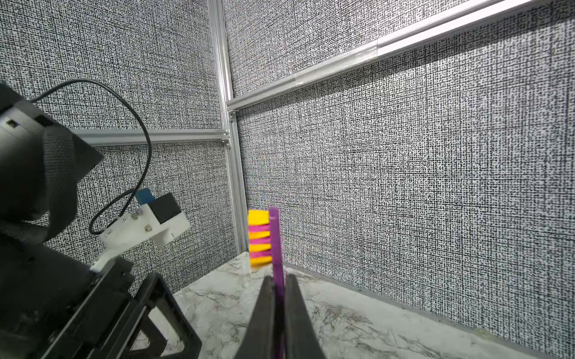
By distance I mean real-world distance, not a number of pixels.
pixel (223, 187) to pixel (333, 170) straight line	38.3 centimetres
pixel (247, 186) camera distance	72.7 centimetres
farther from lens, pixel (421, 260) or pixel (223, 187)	pixel (223, 187)
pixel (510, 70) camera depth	29.3 centimetres
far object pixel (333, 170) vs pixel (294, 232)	pixel (294, 232)
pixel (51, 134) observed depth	12.3 centimetres
